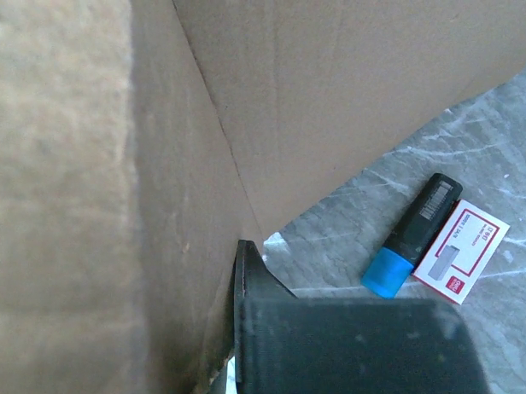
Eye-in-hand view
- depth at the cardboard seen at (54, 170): 4.0 cm
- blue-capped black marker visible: Yes
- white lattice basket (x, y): Not in this picture
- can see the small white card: Yes
